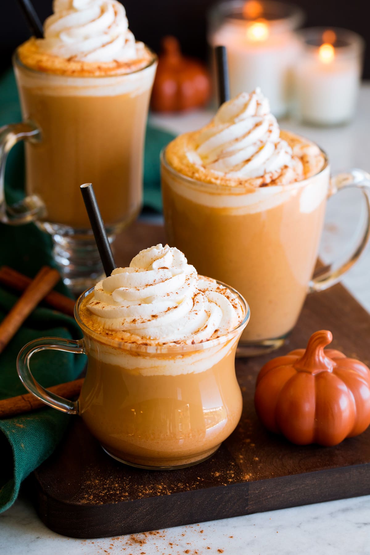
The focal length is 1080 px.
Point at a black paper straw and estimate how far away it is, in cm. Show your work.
Position in the image: (97, 227)
Edge pixels: (85, 183), (111, 273)
Span in pixels = √((111 − 85)² + (273 − 183)²) = 94 px
Real span ≈ 4.6 cm
Depth = focal length × real span ÷ span in pixels = 1080 × 4.6 ÷ 94 = 52.9 cm
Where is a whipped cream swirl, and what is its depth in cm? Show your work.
Position in the image: (164, 301)
Edge pixels: (94, 293), (243, 310)
Span in pixels = √((243 − 94)² + (310 − 293)²) = 150 px
Real span ≈ 6.9 cm
Depth = focal length × real span ÷ span in pixels = 1080 × 6.9 ÷ 150 = 49.7 cm
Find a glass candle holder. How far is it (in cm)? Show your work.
Position in the image: (328, 76)
Edge pixels: (321, 125), (333, 28)
Span in pixels = √((333 − 321)² + (125 − 28)²) = 98 px
Real span ≈ 9.2 cm
Depth = focal length × real span ÷ span in pixels = 1080 × 9.2 ÷ 98 = 101.4 cm
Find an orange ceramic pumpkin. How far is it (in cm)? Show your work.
Position in the image: (178, 80)
Edge pixels: (171, 36), (184, 109)
Span in pixels = √((184 − 171)² + (109 − 36)²) = 74 px
Real span ≈ 7.2 cm
Depth = focal length × real span ÷ span in pixels = 1080 × 7.2 ÷ 74 = 105.1 cm
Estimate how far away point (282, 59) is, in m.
1.020
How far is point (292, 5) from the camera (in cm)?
112.4
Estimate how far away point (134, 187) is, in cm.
66.6
